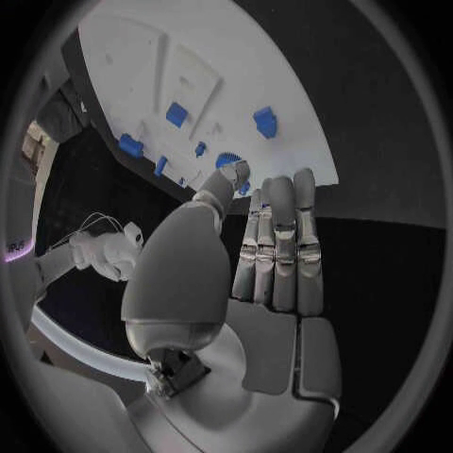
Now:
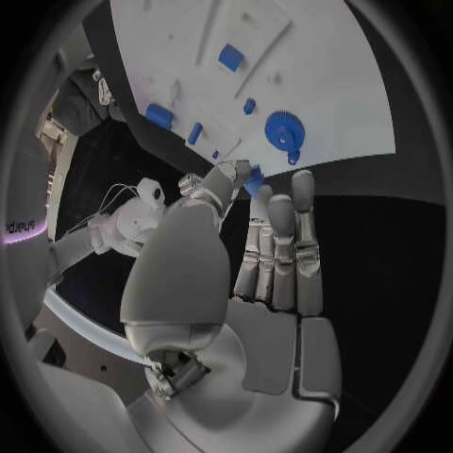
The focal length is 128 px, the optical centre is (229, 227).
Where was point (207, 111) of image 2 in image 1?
[169, 148]
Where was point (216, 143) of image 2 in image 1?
[181, 172]
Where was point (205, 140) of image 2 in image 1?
[171, 169]
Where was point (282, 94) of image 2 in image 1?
[225, 139]
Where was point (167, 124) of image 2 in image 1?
[139, 152]
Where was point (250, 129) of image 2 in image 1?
[206, 164]
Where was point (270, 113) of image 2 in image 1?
[219, 154]
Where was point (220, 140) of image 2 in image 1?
[183, 170]
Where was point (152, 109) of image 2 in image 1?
[125, 140]
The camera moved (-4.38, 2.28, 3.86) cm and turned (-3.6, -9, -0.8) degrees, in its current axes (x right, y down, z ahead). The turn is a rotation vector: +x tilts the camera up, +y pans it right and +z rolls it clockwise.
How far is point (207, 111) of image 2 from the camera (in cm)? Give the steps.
Match in image 1: (169, 148)
Lens distortion: too large to triangulate
Depth ~ 19.5 cm
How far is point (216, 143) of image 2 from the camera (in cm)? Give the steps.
Match in image 1: (181, 172)
Lens distortion: too large to triangulate
Depth ~ 26.8 cm
